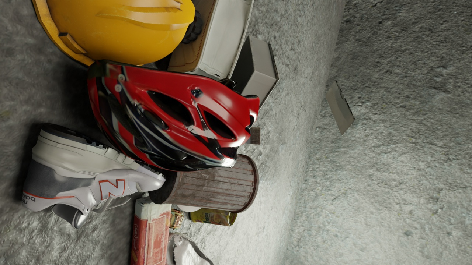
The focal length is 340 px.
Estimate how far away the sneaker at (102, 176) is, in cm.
50.8
